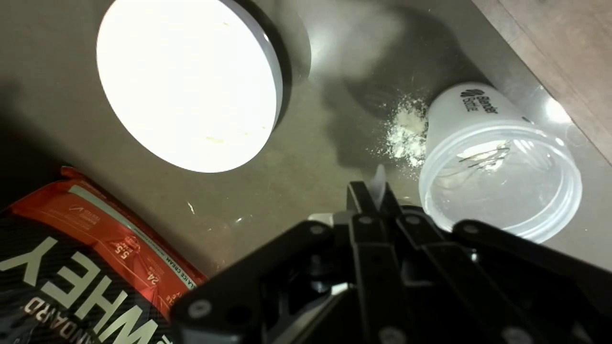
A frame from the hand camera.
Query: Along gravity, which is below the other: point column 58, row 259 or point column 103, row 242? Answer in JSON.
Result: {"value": "point column 103, row 242"}
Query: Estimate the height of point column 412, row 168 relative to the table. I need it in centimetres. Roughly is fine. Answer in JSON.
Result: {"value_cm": 0}
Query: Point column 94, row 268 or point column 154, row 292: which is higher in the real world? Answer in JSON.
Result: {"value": "point column 94, row 268"}
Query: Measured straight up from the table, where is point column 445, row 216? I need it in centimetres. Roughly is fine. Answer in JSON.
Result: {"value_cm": 12}
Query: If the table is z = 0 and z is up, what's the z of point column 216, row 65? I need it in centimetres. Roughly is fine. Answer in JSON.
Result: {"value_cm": 6}
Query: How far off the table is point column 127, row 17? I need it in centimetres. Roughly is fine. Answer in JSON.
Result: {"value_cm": 7}
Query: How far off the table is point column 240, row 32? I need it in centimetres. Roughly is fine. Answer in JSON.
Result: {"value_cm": 7}
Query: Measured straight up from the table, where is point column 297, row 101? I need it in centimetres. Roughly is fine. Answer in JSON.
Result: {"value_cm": 0}
